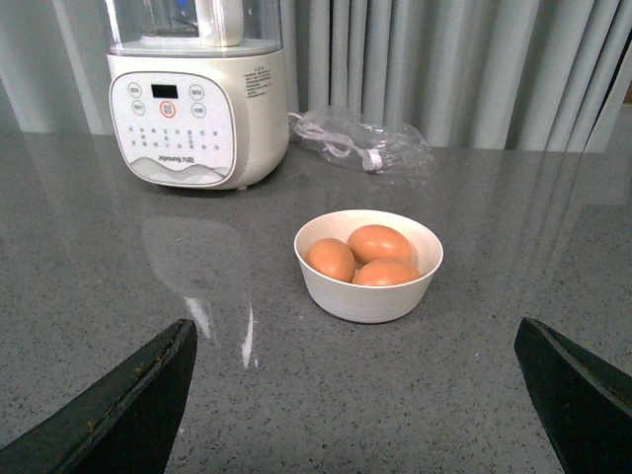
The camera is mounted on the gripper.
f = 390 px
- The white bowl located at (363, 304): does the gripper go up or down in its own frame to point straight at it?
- Down.
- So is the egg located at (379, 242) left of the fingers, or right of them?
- Right!
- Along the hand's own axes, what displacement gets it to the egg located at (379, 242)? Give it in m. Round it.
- Right 0.04 meters, down 0.10 meters, forward 0.21 meters.
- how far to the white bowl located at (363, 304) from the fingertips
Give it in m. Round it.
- About 0.18 meters.
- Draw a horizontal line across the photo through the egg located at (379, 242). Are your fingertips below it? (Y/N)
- Y.
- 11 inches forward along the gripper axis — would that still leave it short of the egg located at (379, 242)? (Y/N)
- N.
